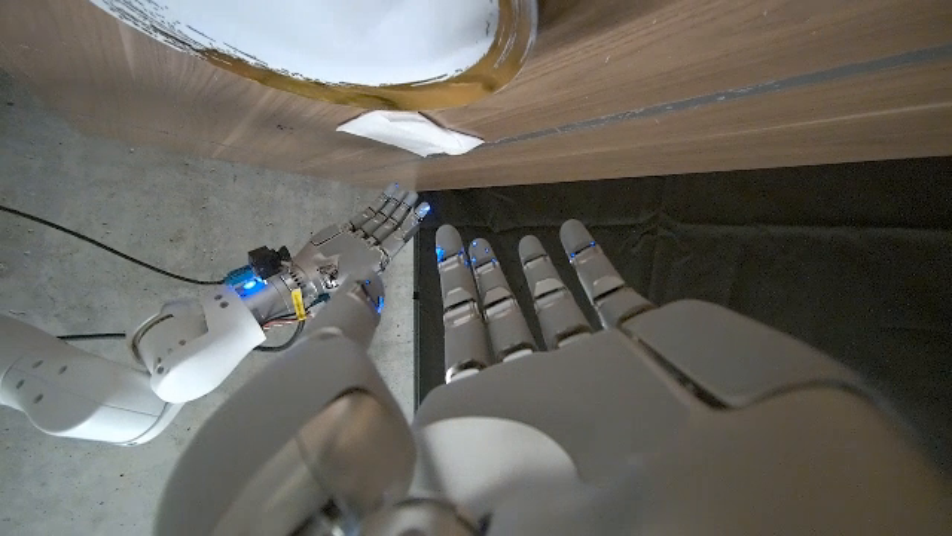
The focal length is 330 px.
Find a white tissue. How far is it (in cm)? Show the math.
Position in the image: (438, 142)
Endpoints: (360, 116), (469, 150)
Size in pixels = sqrt((469 - 360)**2 + (150 - 116)**2) = 114 px
Physical size ~ 15.7 cm
Depth = focal length * physical size / size in pixels = 330 * 15.7 / 114 = 45.4 cm
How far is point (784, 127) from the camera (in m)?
0.312
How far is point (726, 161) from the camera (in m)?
0.431
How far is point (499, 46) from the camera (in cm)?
21.5
